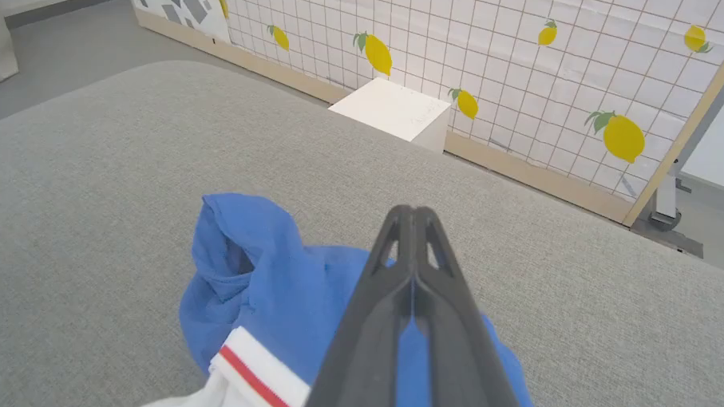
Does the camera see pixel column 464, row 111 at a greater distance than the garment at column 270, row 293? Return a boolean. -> True
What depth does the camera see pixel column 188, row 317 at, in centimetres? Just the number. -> 21.6
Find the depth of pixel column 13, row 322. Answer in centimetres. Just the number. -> 27.1
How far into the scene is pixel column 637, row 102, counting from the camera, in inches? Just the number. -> 24.6
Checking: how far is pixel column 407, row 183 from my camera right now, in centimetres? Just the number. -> 36.1
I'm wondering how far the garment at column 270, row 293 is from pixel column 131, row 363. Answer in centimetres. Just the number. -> 11.5
